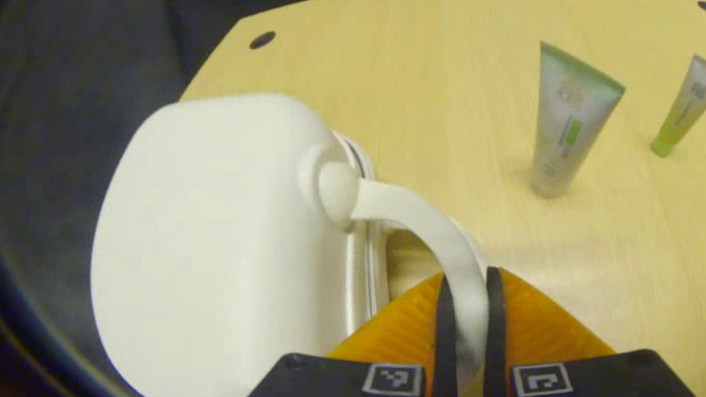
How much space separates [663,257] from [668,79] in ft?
0.92

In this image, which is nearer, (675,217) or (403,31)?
(675,217)

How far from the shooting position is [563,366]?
65 millimetres

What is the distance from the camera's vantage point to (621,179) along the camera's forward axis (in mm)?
239

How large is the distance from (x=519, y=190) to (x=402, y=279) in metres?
0.14

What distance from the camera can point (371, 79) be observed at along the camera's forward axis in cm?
42.3

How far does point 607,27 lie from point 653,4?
0.585 feet

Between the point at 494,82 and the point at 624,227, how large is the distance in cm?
24.9

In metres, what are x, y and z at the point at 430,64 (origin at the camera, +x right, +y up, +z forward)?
(0.096, 0.202, 0.399)

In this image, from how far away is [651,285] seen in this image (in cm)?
19.1

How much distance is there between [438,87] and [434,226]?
29.4 cm

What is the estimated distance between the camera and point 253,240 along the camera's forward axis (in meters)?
0.16

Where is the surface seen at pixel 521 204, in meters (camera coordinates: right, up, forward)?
(0.152, -0.010, 0.275)

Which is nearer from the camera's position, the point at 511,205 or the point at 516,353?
the point at 516,353

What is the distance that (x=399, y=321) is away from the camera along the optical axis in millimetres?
118

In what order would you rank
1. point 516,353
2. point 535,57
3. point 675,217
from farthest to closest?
point 535,57 → point 675,217 → point 516,353

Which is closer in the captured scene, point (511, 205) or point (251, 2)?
point (511, 205)

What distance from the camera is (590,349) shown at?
72 mm

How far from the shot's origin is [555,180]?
22.9cm

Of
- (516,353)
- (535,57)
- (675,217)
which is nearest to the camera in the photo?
(516,353)

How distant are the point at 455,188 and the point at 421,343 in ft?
0.76

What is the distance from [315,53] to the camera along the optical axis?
0.50m

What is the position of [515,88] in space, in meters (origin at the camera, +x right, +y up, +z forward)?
(0.187, 0.146, 0.334)
